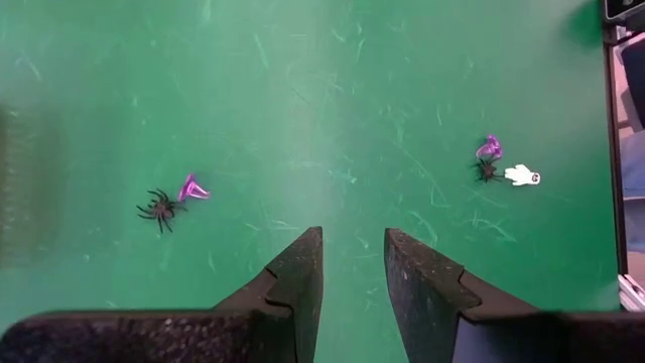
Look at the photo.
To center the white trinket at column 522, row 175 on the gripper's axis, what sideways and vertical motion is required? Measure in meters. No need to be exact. Move the gripper 0.19 m to the right and 0.05 m down.
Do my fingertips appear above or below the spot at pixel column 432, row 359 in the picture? In the picture, the fingertips are above the spot at pixel column 432, row 359.
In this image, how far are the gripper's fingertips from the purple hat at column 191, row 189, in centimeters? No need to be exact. 19 cm.
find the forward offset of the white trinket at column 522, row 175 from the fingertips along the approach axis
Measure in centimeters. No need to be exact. About 22 cm along the axis.
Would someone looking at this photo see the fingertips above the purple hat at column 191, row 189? No.
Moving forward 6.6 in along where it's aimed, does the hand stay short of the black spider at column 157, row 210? no
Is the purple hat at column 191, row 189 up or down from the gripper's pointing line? In the end effector's frame, the vertical direction toward the purple hat at column 191, row 189 is down.
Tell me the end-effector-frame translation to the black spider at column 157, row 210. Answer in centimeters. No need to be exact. The fingertips will meet the black spider at column 157, row 210 after a gripper-frame move of 14 cm to the left, 5 cm down and 13 cm forward.
